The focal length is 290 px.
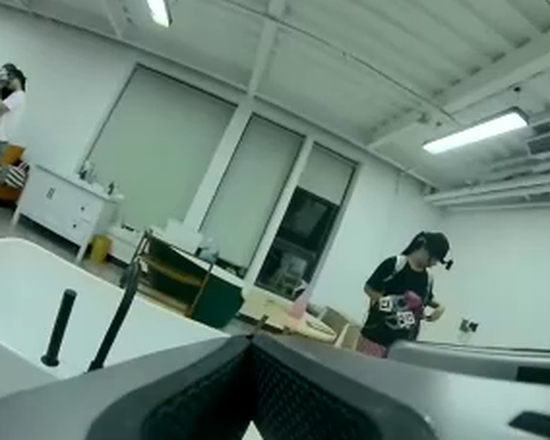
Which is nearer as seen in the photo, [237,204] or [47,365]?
[47,365]

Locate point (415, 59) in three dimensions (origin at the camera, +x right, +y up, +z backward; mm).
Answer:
(1185, 1300, -2124)

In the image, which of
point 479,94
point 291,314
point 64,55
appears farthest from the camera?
point 64,55

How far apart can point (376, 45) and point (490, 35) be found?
35.28 inches

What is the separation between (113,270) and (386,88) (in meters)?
3.463

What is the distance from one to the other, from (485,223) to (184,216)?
12.424 ft

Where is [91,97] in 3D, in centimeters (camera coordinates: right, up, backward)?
(-234.6, 157.4, -314.8)

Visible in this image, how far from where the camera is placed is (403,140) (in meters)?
3.435

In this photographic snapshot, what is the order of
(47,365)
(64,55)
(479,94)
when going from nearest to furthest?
1. (47,365)
2. (479,94)
3. (64,55)

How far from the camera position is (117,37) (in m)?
2.997

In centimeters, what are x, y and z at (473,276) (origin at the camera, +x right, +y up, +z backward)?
(242.1, -70.2, -325.9)

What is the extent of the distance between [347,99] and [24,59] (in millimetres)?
4401

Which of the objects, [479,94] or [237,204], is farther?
[237,204]

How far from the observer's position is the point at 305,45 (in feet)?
8.164

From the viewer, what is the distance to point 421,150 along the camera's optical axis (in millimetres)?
3471

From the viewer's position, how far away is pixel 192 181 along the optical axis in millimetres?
3523

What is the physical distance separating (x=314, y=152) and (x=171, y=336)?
319.3 centimetres

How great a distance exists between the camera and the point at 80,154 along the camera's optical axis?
122.80 inches

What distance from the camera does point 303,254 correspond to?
3.816 meters

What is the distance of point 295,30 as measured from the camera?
2040mm

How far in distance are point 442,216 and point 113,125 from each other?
15.736 ft

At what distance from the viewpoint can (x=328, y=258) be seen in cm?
374.6

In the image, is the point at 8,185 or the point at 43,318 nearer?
the point at 43,318
